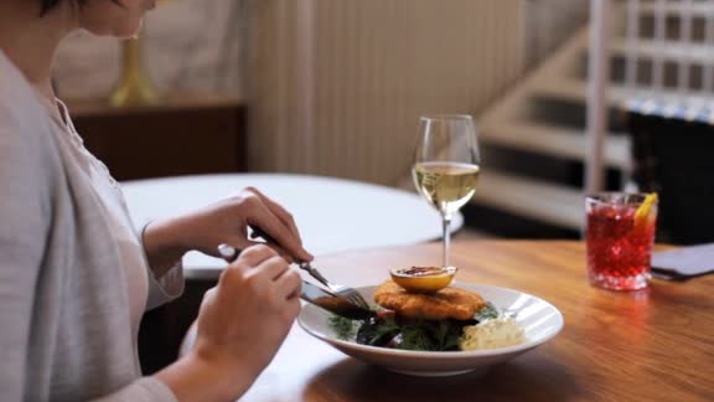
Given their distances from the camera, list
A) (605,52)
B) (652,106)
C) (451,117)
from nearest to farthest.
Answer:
(451,117) < (652,106) < (605,52)

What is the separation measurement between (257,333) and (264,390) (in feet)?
0.42

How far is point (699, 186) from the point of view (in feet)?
7.64

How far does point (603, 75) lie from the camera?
3.76 meters

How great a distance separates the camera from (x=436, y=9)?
442 centimetres

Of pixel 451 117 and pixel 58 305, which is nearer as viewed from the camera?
pixel 58 305

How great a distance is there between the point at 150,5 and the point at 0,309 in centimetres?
38

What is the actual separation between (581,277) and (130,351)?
69 centimetres

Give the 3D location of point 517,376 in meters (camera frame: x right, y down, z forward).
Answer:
(0.15, 0.16, 0.96)

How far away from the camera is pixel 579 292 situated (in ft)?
4.12

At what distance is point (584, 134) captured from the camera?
4597 millimetres

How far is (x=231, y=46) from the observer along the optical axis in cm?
425

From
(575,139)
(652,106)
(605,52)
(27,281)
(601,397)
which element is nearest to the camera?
(27,281)

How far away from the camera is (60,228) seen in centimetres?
74

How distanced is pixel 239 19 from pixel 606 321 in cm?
331

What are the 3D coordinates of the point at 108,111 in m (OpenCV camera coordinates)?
(-0.84, -0.30, 3.46)

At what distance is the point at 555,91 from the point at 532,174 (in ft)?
1.83

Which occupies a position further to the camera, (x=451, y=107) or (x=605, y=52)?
(x=451, y=107)

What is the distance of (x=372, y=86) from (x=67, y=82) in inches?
48.7

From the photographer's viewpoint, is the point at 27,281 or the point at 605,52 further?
the point at 605,52

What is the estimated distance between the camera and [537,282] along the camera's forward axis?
4.27ft

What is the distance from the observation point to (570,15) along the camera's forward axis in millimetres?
5100

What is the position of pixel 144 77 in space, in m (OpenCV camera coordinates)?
(-0.75, -0.44, 3.64)
